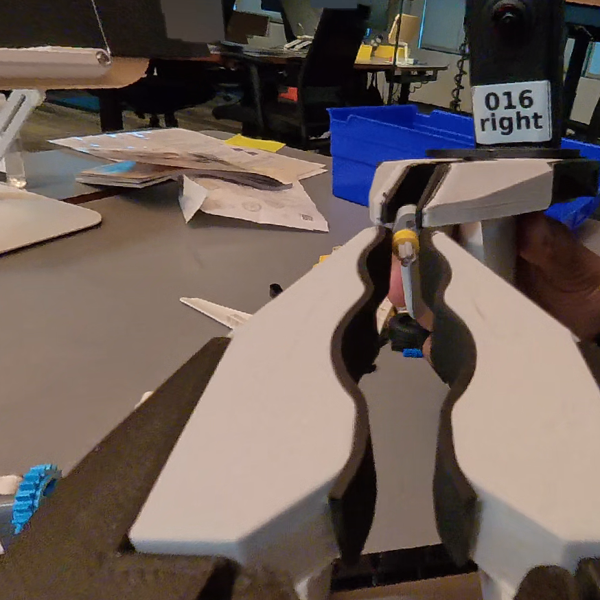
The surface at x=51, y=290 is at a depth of 16 in.
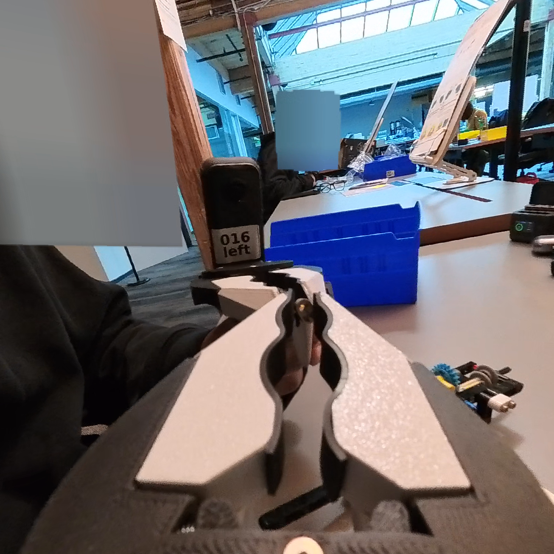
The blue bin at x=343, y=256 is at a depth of 18 in.
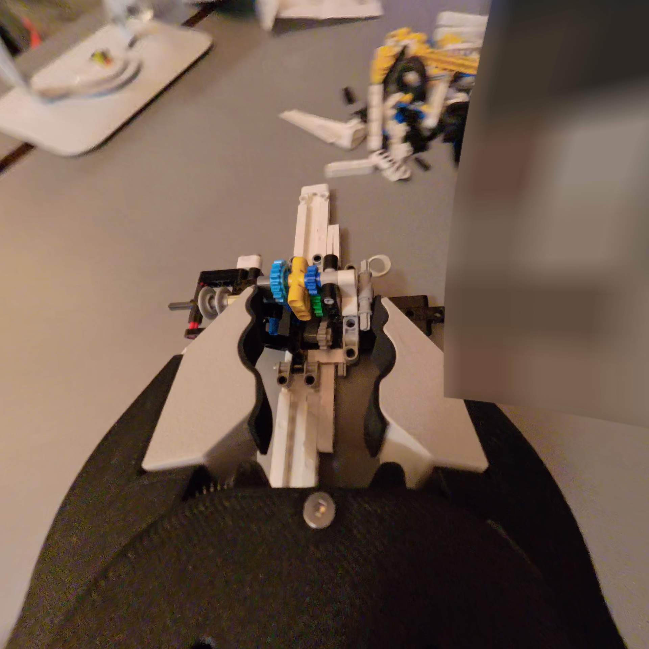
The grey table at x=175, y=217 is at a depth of 9 in.
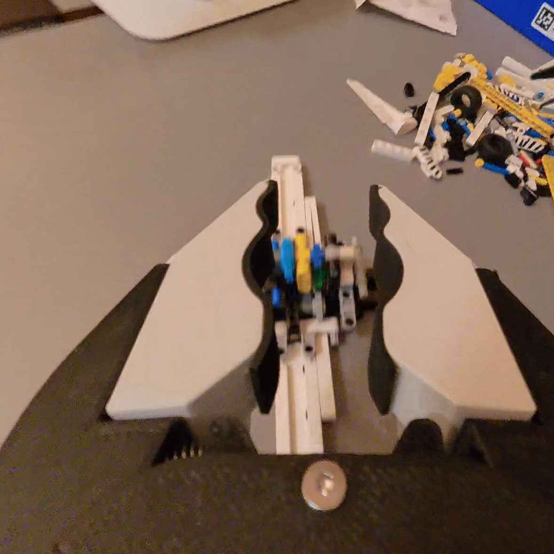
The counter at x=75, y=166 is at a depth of 11 in.
